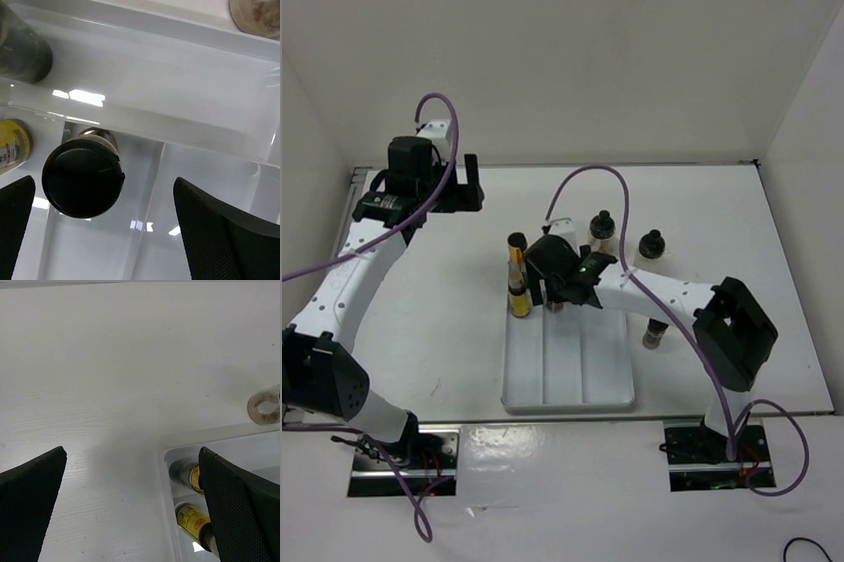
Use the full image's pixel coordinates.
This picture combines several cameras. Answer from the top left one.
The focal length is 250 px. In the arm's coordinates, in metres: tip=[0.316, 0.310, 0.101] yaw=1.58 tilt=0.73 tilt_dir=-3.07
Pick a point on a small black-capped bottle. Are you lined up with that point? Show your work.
Small black-capped bottle: at (83, 177)
Where the gripper would land, going straight down: (103, 182)
Offset right in the image ≈ -0.007 m
Offset up in the image ≈ 0.009 m
Image right, in the arm's axes = (cos(yaw), sin(yaw)) = (cos(1.58), sin(1.58)) = (-0.009, 1.000)
Image up, in the arm's axes = (-sin(yaw), cos(yaw)) = (-1.000, -0.009)
Move = offset right * image right + offset up * image up = -0.007 * (-0.009, 1.000) + 0.009 * (-1.000, -0.009) = (-0.009, -0.007) m
Target = tip + move = (0.316, 0.310) + (-0.009, -0.007) = (0.307, 0.303) m
Length of the move = sqrt((-0.009)^2 + (-0.007)^2) = 0.011 m
Lined up (within 0.02 m)? 0.011 < 0.02, so yes
